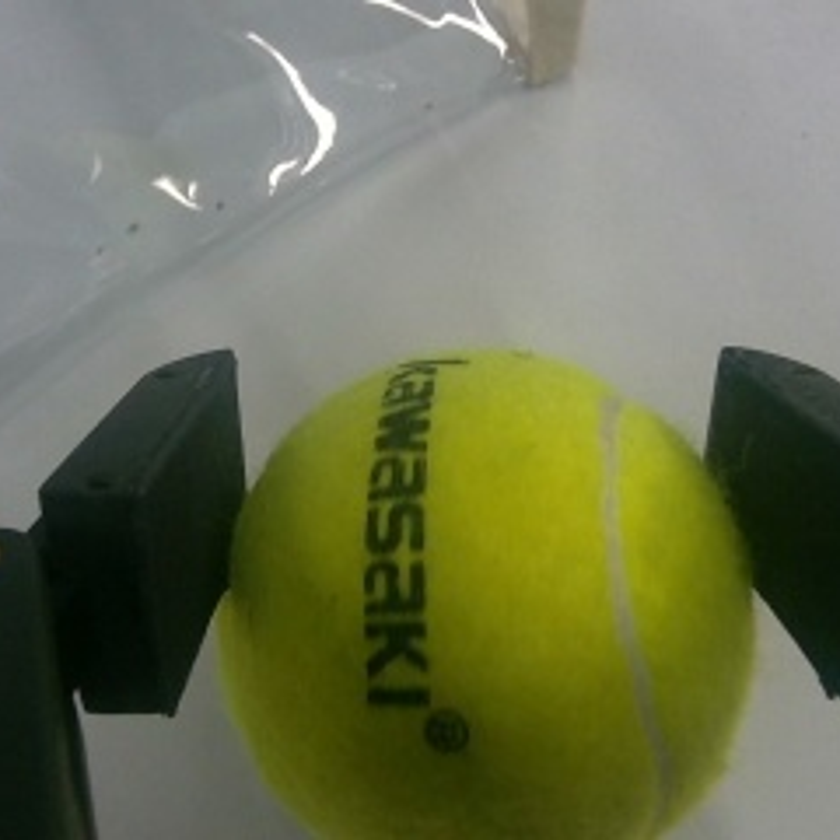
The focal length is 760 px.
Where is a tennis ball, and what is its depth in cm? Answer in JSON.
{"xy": [488, 610], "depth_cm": 7.1}
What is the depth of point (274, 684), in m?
0.08
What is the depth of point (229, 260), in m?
0.14
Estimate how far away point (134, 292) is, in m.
0.14
